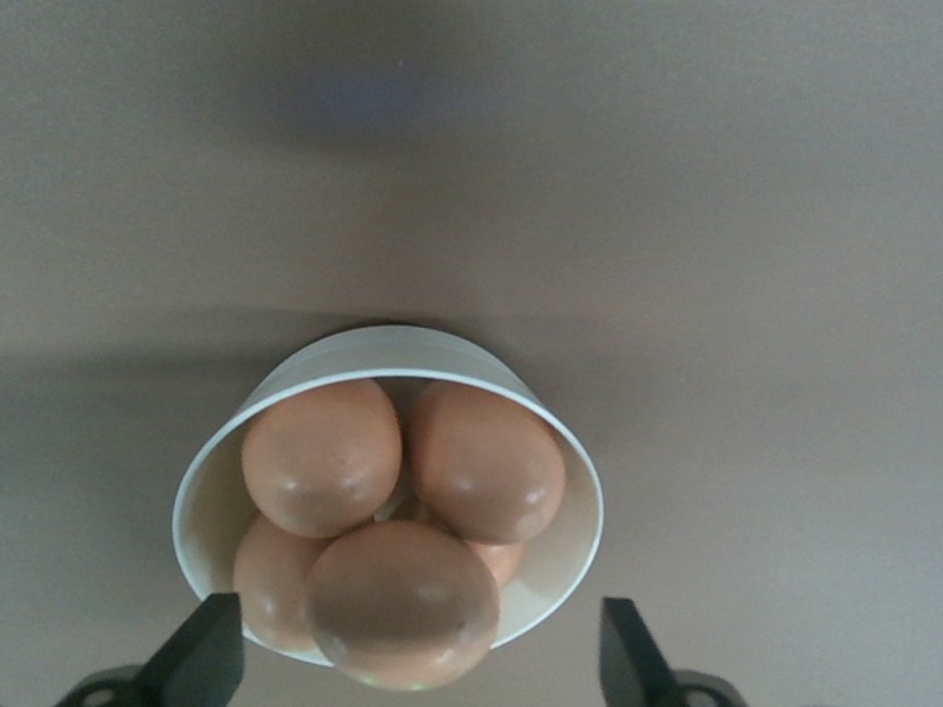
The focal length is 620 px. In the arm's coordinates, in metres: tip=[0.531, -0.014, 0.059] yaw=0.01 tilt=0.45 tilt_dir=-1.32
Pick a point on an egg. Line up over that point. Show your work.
Egg: at (402, 601)
Going straight down, the gripper lands at: (427, 614)
Error right in the image ≈ -0.006 m
Error up in the image ≈ 0.016 m
Image right, in the arm's axes = (cos(yaw), sin(yaw)) = (cos(0.01), sin(0.01)) = (1.000, 0.010)
Image up, in the arm's axes = (-sin(yaw), cos(yaw)) = (-0.010, 1.000)
Move = error right * image right + error up * image up = -0.006 * (1.000, 0.010) + 0.016 * (-0.010, 1.000) = (-0.006, 0.016) m
Target = tip + move = (0.531, -0.014) + (-0.006, 0.016) = (0.525, 0.002) m
Length of the move = sqrt((-0.006)^2 + 0.016^2) = 0.017 m
Lined up before the move (within 0.02 m)? 0.017 < 0.02, so yes
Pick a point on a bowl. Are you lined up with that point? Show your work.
Bowl: at (579, 514)
Going straight down, the gripper lands at: (427, 614)
Error right in the image ≈ 0.048 m
Error up in the image ≈ 0.006 m
Image right, in the arm's axes = (cos(yaw), sin(yaw)) = (cos(0.01), sin(0.01)) = (1.000, 0.010)
Image up, in the arm's axes = (-sin(yaw), cos(yaw)) = (-0.010, 1.000)
Move = error right * image right + error up * image up = 0.048 * (1.000, 0.010) + 0.006 * (-0.010, 1.000) = (0.048, 0.006) m
Target = tip + move = (0.531, -0.014) + (0.048, 0.006) = (0.579, -0.008) m
Length of the move = sqrt(0.048^2 + 0.006^2) = 0.048 m
Lined up (within 0.02 m)? 0.048 >= 0.02, so no
